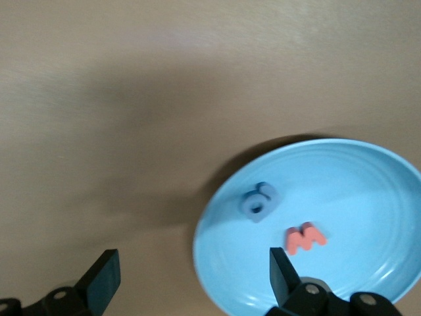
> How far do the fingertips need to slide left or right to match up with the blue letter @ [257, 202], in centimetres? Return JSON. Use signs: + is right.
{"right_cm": 4.9}
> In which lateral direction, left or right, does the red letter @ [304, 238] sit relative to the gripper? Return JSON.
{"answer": "right"}
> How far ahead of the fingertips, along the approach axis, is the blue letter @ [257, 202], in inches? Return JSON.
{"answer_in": 1.9}
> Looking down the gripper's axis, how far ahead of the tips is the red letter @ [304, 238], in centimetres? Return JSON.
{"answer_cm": 5.4}
